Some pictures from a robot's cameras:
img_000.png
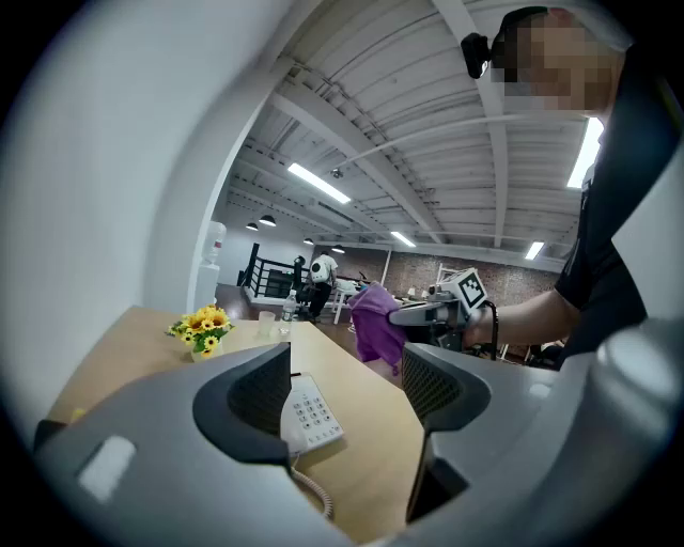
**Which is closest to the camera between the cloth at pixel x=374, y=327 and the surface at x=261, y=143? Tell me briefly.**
The cloth at pixel x=374, y=327, by the look of it.

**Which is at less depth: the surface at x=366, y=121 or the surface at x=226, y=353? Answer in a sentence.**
The surface at x=226, y=353 is nearer.

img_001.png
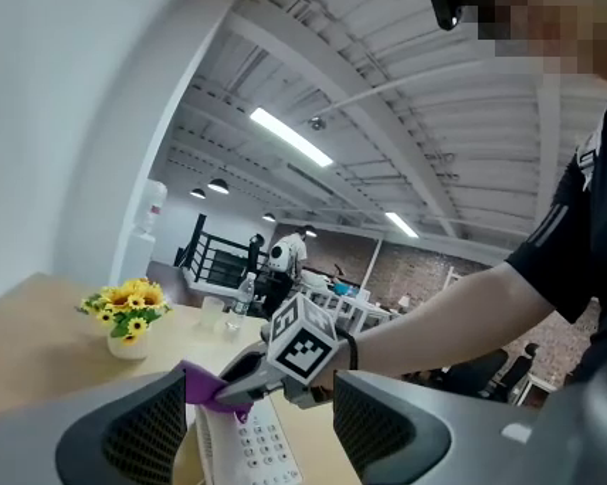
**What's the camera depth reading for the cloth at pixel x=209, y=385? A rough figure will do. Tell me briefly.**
Around 235 millimetres.

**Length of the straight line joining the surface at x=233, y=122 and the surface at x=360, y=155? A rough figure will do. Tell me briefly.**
2130 millimetres or so.

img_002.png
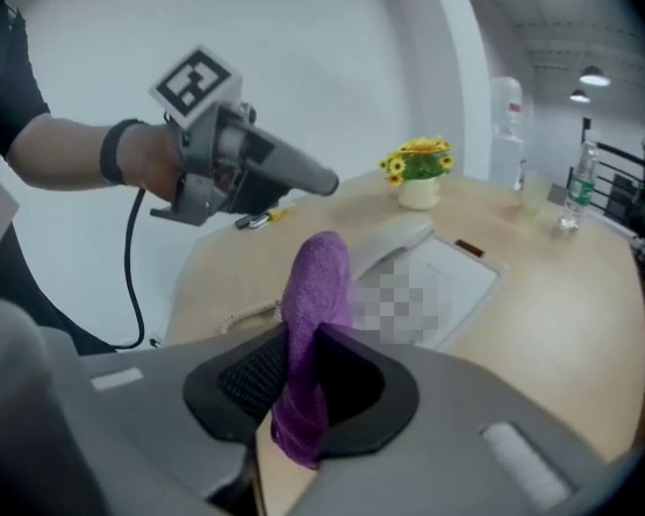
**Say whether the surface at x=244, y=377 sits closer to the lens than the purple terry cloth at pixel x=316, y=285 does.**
Yes

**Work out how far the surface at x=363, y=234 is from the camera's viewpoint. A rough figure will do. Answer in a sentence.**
The surface at x=363, y=234 sits about 387 millimetres away.

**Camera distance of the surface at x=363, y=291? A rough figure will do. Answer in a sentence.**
It's 217 millimetres away.

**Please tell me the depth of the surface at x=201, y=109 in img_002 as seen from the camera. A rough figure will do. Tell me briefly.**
Roughly 85 millimetres from the viewpoint.

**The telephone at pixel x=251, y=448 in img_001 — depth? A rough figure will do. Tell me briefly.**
Depth: 241 millimetres.

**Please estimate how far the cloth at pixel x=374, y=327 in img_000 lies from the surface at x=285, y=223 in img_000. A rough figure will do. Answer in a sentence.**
My estimate is 5616 millimetres.

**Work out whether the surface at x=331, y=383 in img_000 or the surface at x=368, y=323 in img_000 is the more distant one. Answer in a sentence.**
The surface at x=331, y=383 in img_000 is the farther one.

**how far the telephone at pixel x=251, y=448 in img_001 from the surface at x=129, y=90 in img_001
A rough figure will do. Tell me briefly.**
Just about 1413 millimetres.

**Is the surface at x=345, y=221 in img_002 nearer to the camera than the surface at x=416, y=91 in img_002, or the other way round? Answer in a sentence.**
The closer one is the surface at x=345, y=221 in img_002.

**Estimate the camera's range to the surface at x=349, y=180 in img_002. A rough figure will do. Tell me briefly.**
742 millimetres.

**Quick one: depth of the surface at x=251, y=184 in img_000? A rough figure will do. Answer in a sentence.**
I'd say 4148 millimetres.

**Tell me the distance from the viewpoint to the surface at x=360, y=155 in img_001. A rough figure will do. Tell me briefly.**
Around 3515 millimetres.

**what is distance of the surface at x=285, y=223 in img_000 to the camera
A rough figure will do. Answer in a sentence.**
I'd estimate 5236 millimetres.

